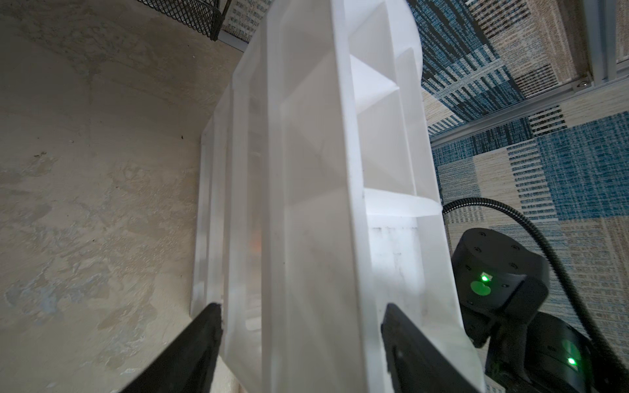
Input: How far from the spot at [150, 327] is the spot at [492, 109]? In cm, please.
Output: 91.5
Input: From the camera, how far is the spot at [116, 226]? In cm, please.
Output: 24.2
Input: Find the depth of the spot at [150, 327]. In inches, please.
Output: 9.5
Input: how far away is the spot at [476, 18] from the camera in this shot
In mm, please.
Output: 393
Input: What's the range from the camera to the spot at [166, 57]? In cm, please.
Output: 30.9
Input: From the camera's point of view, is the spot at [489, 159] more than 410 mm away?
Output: yes
